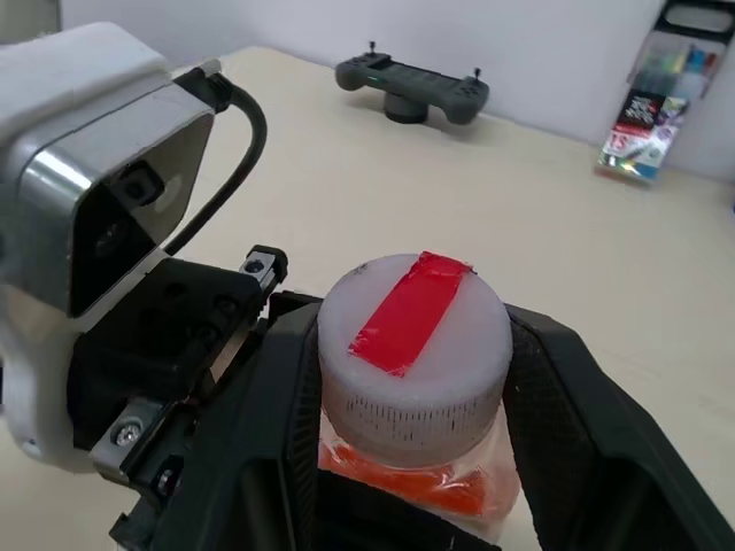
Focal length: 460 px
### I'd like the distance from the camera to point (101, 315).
about 123 millimetres

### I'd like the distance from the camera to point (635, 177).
about 547 millimetres

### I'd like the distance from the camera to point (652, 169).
about 537 millimetres

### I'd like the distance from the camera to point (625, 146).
about 544 millimetres

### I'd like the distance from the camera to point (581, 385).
about 67 millimetres

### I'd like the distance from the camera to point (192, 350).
about 118 millimetres

